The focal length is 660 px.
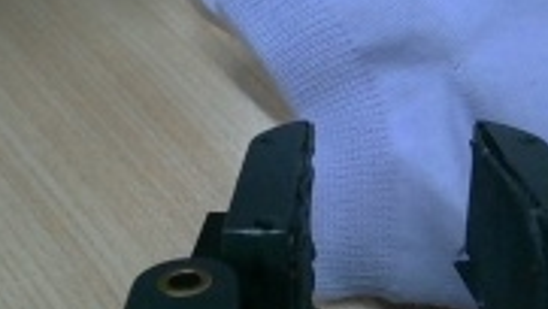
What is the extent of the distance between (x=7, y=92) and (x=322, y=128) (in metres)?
0.078

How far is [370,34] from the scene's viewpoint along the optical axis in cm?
13.0

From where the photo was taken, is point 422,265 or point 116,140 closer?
point 422,265

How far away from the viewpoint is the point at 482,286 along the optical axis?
92 millimetres

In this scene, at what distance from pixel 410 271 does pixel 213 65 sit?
0.214 feet

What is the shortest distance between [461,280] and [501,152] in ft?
0.107

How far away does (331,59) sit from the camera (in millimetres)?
128

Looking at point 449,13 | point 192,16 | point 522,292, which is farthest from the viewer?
point 192,16

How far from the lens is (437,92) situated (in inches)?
4.63

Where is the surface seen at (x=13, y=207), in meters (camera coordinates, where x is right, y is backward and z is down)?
(-0.053, -0.140, 0.011)

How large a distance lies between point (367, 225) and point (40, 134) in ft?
0.262

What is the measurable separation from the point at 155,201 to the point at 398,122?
0.178 feet

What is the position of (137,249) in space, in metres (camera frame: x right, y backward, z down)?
(-0.026, -0.133, 0.019)

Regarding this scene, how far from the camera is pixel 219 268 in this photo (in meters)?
0.072

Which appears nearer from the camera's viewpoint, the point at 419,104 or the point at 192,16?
the point at 419,104

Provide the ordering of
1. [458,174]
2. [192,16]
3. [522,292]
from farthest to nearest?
[192,16]
[458,174]
[522,292]

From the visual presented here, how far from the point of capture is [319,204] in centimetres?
10.9

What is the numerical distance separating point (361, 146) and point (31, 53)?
88mm

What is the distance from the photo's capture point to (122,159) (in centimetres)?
14.2

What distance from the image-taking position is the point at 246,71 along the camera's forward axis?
148 millimetres

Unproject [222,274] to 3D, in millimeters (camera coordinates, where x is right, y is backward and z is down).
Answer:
(-5, -71, 13)

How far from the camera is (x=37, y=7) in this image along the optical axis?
0.163 metres
